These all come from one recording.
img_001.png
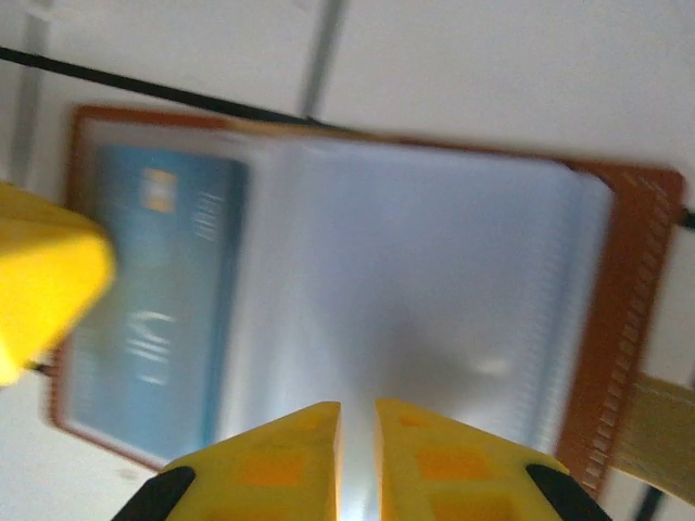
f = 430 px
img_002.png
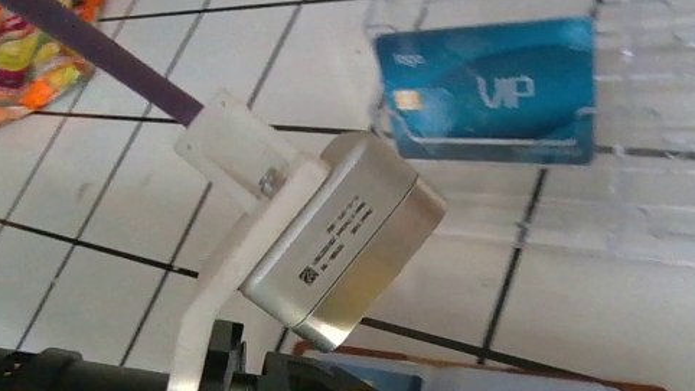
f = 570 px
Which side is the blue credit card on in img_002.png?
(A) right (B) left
(A)
